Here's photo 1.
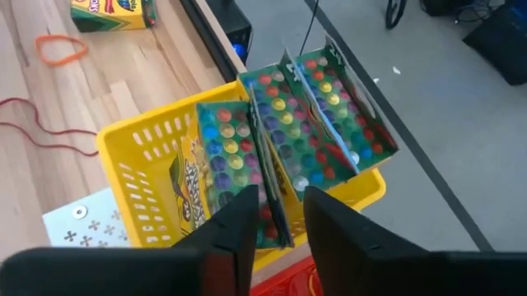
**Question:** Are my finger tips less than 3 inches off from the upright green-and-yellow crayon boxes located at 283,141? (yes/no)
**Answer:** yes

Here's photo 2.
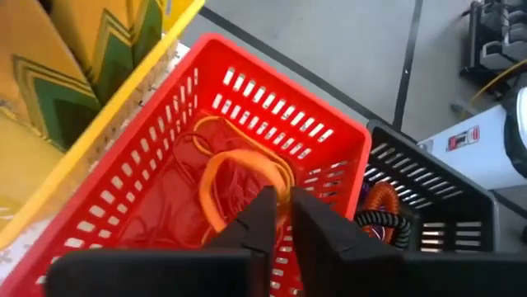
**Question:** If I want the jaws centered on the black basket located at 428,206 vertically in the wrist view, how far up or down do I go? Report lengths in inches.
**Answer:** down 2.3 inches

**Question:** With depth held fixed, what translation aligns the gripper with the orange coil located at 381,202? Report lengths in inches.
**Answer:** right 3.1 inches, then down 1.9 inches

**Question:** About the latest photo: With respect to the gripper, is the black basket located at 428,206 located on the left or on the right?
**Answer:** right

